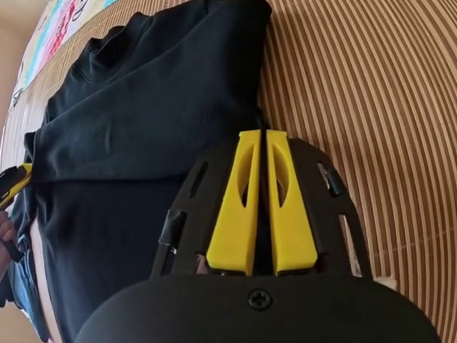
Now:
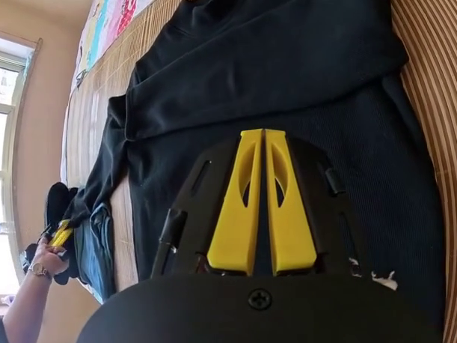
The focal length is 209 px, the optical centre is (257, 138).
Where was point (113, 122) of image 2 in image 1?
[28, 157]
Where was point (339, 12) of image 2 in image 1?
[197, 74]
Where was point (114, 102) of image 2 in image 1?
[28, 138]
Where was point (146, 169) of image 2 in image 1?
[49, 212]
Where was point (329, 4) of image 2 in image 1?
[192, 62]
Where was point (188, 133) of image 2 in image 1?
[75, 185]
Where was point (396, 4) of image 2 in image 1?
[273, 57]
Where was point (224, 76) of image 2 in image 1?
[103, 133]
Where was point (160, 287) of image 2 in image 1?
on the gripper
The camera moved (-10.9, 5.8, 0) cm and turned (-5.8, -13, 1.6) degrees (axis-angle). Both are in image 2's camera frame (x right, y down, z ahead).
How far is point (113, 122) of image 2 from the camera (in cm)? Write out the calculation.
Match in image 1: (28, 157)
Lens distortion: too large to triangulate
Depth ≈ 41.5 cm
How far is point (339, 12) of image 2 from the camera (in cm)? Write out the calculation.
Match in image 1: (197, 74)
Lens distortion: too large to triangulate
Depth ≈ 20.0 cm
